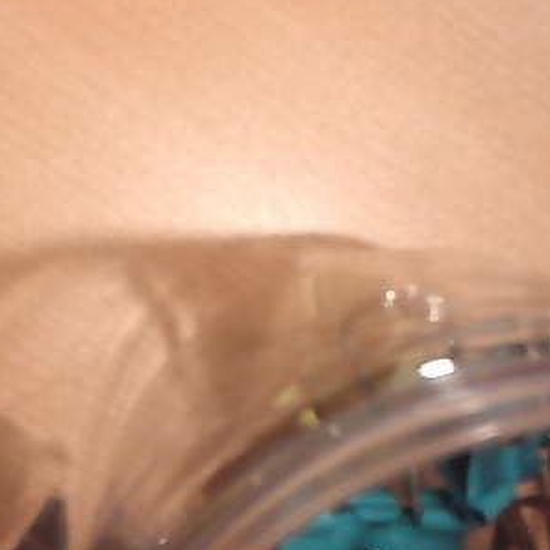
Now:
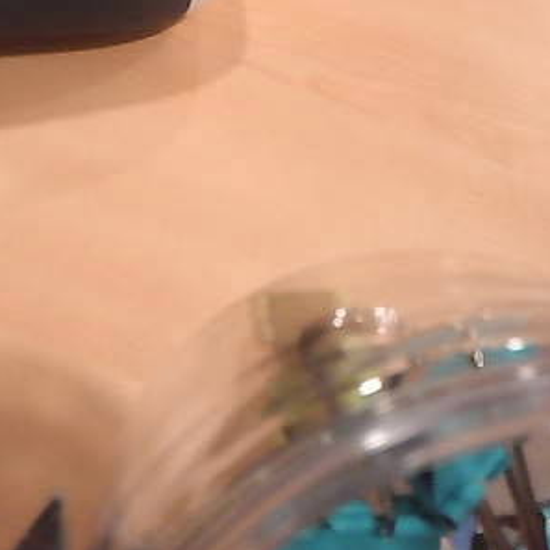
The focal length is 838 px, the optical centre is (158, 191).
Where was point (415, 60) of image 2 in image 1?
out of view
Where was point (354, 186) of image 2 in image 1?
out of view
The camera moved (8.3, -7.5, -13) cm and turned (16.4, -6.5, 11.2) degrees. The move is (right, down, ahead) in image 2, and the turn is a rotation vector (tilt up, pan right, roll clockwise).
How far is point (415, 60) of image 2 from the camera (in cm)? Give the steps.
Same point in image 1: out of view, so can't triangulate
Depth by eye ~ 33.3 cm
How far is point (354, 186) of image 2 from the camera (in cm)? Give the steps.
Same point in image 1: out of view, so can't triangulate
Depth by eye ~ 31.2 cm
